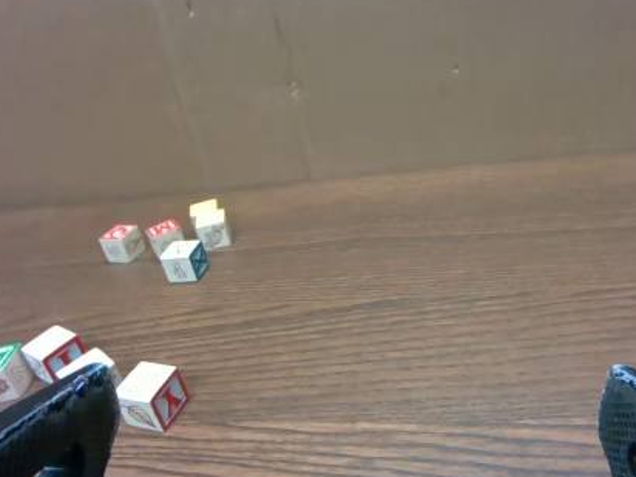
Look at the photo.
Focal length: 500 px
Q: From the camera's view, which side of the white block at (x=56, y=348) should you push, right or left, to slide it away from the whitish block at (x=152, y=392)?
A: right
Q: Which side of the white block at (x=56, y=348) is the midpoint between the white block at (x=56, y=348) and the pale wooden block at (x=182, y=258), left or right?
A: right
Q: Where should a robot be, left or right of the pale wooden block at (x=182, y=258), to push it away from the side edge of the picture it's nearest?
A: left
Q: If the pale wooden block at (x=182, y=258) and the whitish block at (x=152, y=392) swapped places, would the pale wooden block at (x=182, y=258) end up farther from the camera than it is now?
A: no
